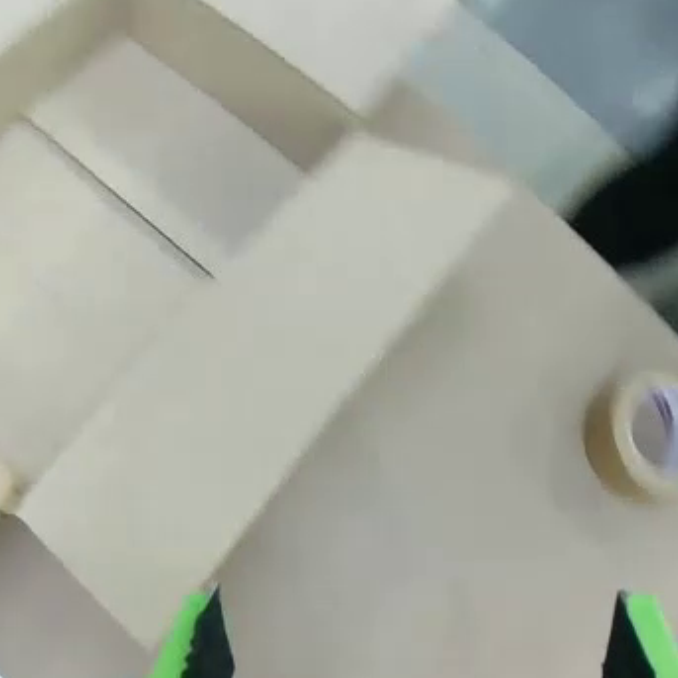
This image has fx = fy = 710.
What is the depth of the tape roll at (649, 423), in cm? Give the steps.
Real size ≈ 10.5 cm
Edge pixels: (648, 374), (648, 501)
Apparent size = 501 - 374 = 127 px
Depth = focal length * real size / apparent size = 710 * 10.5 / 127 = 58.7 cm
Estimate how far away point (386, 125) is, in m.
0.59
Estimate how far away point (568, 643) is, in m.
0.55
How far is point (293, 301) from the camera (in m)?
0.41
